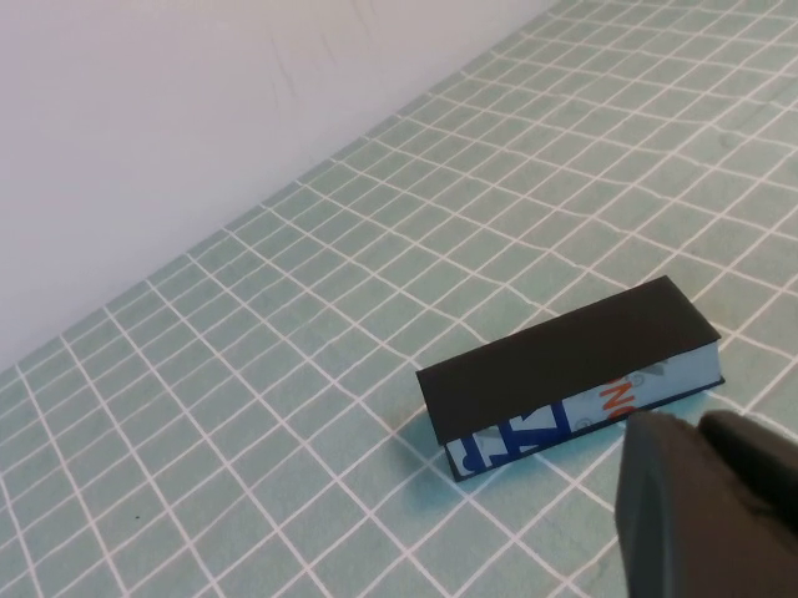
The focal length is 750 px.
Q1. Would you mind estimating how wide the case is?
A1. 7.4 centimeters

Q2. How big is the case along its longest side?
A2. 16.9 centimeters

